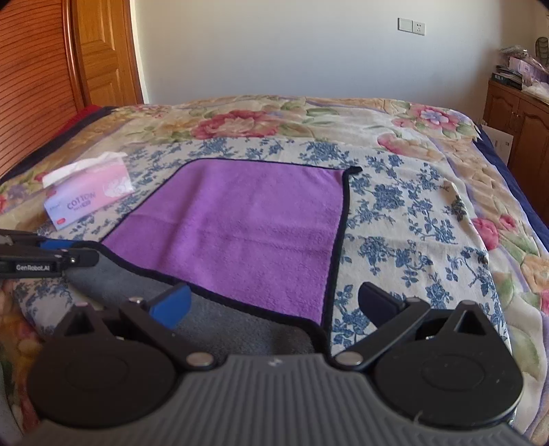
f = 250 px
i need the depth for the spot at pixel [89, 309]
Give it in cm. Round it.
Approximately 7 cm

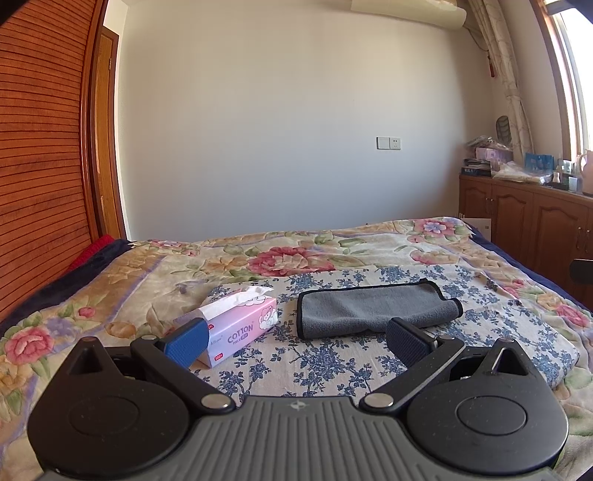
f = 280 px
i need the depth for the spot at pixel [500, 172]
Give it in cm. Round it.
Approximately 135 cm

